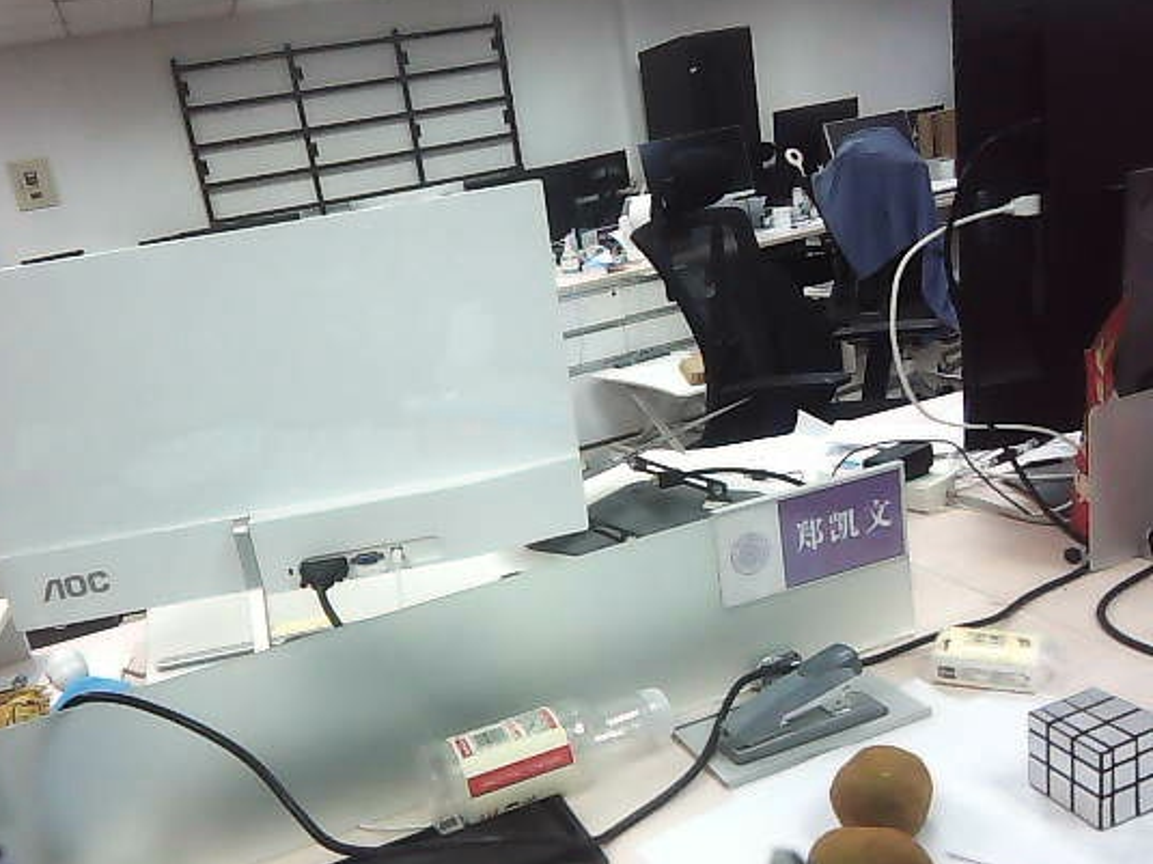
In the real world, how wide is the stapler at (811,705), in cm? 5.2 cm
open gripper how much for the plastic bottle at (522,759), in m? 0.063 m
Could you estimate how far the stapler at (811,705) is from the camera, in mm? 761 mm
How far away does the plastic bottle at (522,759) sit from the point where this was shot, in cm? 71.9 cm
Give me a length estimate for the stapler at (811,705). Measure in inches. 4.4 in
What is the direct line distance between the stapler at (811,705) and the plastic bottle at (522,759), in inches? 9.1 in
